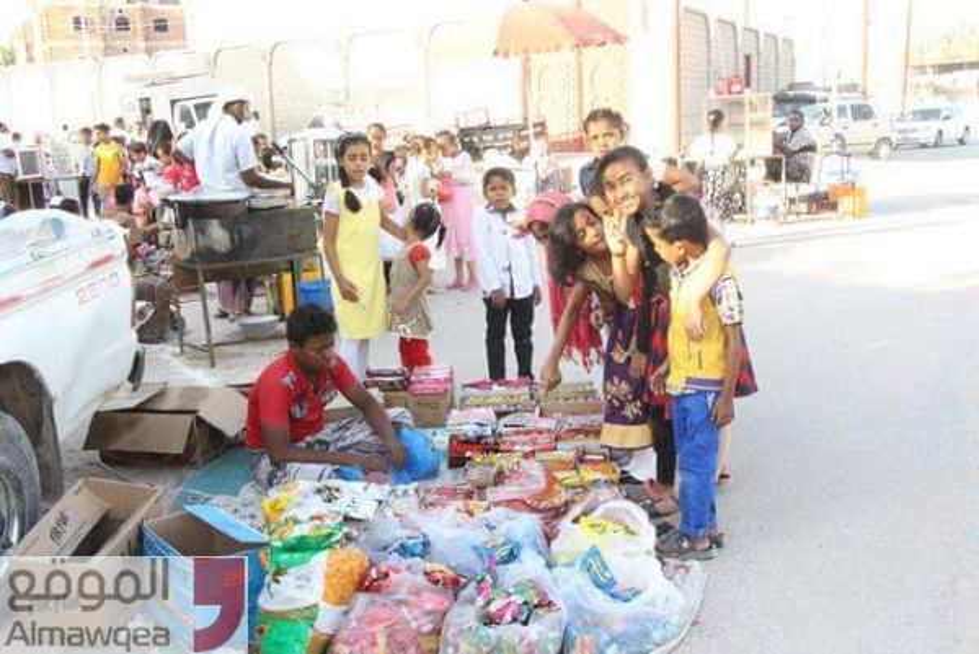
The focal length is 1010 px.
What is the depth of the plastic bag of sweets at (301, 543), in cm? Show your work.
Opposite edges: (267, 552), (344, 522)
True span ≈ 30.2 cm
Apparent span = sqrt((344 - 267)^2 + (552 - 522)^2) = 83 px
Depth = focal length * true span / apparent span = 1010 * 30.2 / 83 = 367.5 cm
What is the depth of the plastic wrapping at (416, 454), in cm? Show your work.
Opposite edges: (408, 426), (408, 483)
True span ≈ 30.8 cm
Apparent span = 483 - 426 = 57 px
Depth = focal length * true span / apparent span = 1010 * 30.8 / 57 = 545.8 cm
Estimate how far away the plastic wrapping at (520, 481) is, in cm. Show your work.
Opposite edges: (491, 503), (542, 463)
True span ≈ 30.7 cm
Apparent span = sqrt((542 - 491)^2 + (503 - 463)^2) = 65 px
Depth = focal length * true span / apparent span = 1010 * 30.7 / 65 = 477.0 cm
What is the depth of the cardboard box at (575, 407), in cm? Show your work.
Opposite edges: (540, 410), (602, 406)
True span ≈ 37.4 cm
Apparent span = sqrt((602 - 540)^2 + (410 - 406)^2) = 62 px
Depth = focal length * true span / apparent span = 1010 * 37.4 / 62 = 609.3 cm
